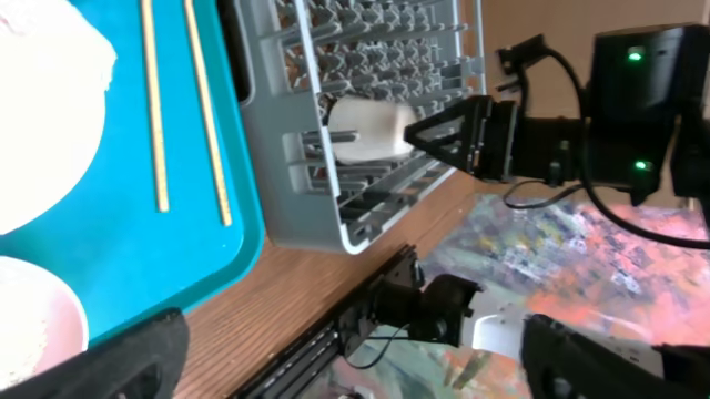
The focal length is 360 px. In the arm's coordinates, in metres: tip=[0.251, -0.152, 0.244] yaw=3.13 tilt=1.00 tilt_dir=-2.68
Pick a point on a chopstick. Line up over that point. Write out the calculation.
Chopstick: at (201, 71)
Going straight down, the gripper lands at: (52, 233)
Offset right in the image ≈ 0.108 m
Offset up in the image ≈ 0.134 m
Image right, in the arm's axes = (cos(yaw), sin(yaw)) = (cos(3.13), sin(3.13)) = (-1.000, 0.012)
Image up, in the arm's axes = (-sin(yaw), cos(yaw)) = (-0.012, -1.000)
Move = offset right × image right + offset up × image up = 0.108 × (-1.000, 0.012) + 0.134 × (-0.012, -1.000) = (-0.110, -0.133) m
Target = tip + move = (0.251, -0.152) + (-0.110, -0.133) = (0.141, -0.285) m
Length of the move = √((-0.110)² + (-0.133)²) = 0.173 m
Already lined up (within 0.02 m)? 0.173 ≥ 0.02, so no
